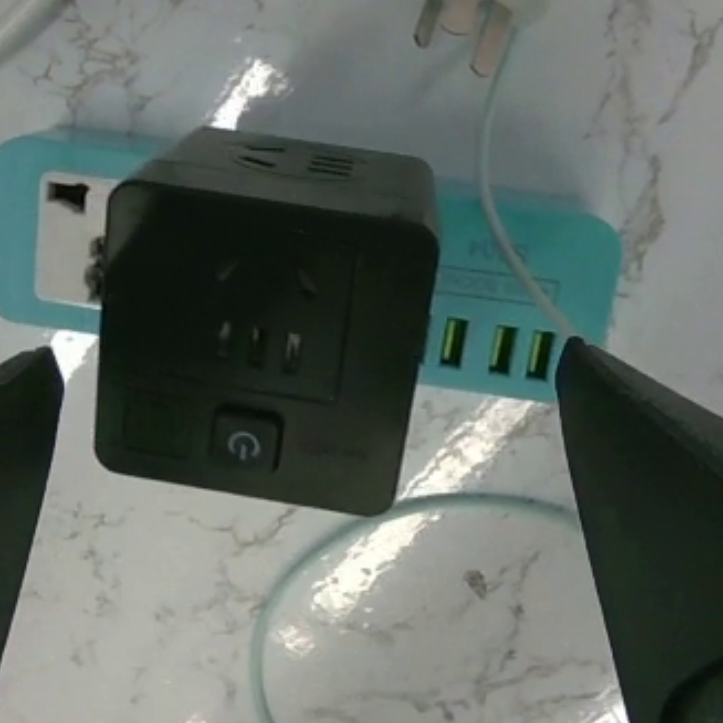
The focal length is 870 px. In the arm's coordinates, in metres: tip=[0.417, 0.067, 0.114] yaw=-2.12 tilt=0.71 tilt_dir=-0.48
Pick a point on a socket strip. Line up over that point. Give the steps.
Socket strip: at (491, 346)
Where the gripper would land: (308, 360)
Error right in the picture ≈ 0.042 m
Error up in the picture ≈ -0.014 m
Picture right, in the arm's axes = (cos(yaw), sin(yaw)) = (cos(-2.12), sin(-2.12)) = (-0.522, -0.853)
Picture up, in the arm's axes = (-sin(yaw), cos(yaw)) = (0.853, -0.522)
Move = error right × picture right + error up × picture up = 0.042 × (-0.522, -0.853) + (-0.014) × (0.853, -0.522) = (-0.034, -0.029) m
Target = tip + move = (0.417, 0.067) + (-0.034, -0.029) = (0.383, 0.038) m
Length of the move = √((-0.034)² + (-0.029)²) = 0.045 m
Lined up already (within 0.02 m)? 0.045 ≥ 0.02, so no
